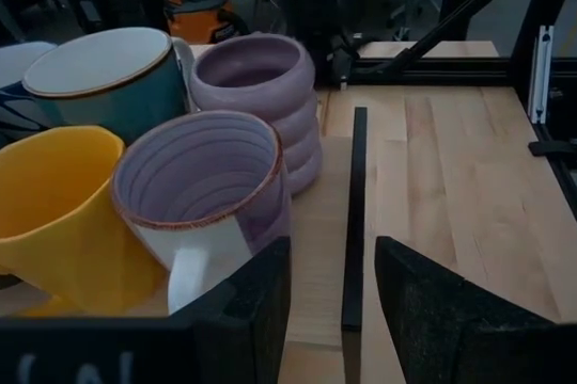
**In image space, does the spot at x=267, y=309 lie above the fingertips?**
No.

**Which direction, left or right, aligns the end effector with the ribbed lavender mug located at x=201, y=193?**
Relative to my fingers, the ribbed lavender mug located at x=201, y=193 is on my left.

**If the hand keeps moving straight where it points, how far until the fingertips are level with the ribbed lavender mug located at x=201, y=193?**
Only counting the approach direction, the ribbed lavender mug located at x=201, y=193 is forward of the fingertip plane by 4.6 in.

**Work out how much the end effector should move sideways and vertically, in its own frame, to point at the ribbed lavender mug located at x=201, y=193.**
The alignment correction needed for the ribbed lavender mug located at x=201, y=193 in the gripper frame is 3.1 in left and 0.8 in down.

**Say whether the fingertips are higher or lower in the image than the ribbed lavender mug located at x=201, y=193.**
The fingertips are lower in the image.

